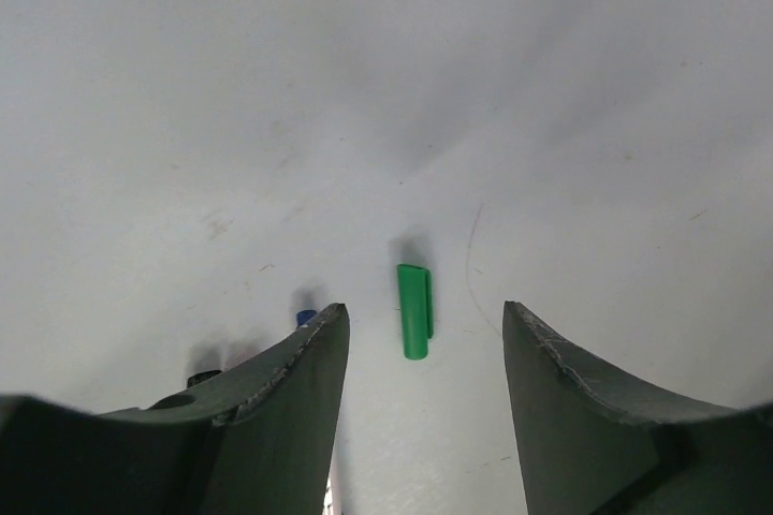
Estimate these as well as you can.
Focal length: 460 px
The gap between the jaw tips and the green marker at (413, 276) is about 4cm.
